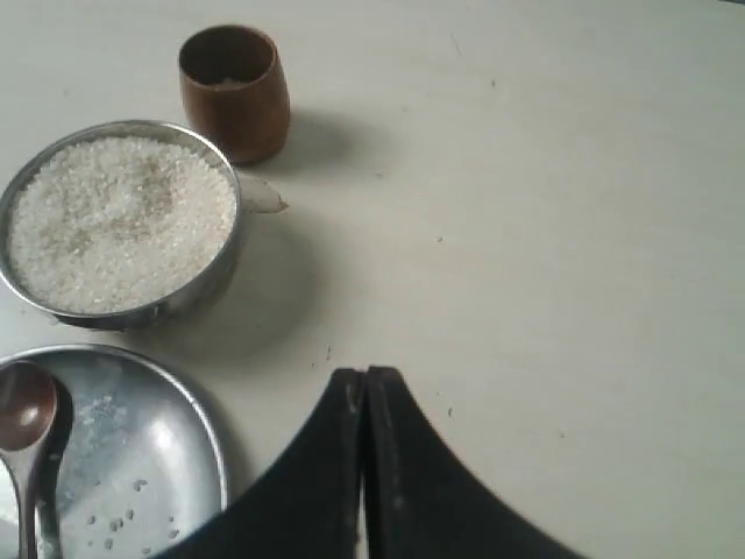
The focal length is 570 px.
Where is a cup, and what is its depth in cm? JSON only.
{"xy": [254, 119], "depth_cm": 39.0}
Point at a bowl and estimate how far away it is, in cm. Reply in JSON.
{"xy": [211, 282], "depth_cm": 33.2}
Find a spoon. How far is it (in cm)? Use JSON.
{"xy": [27, 384], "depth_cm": 33.1}
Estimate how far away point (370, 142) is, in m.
0.454
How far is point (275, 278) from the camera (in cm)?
38.8
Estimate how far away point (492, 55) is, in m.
0.511
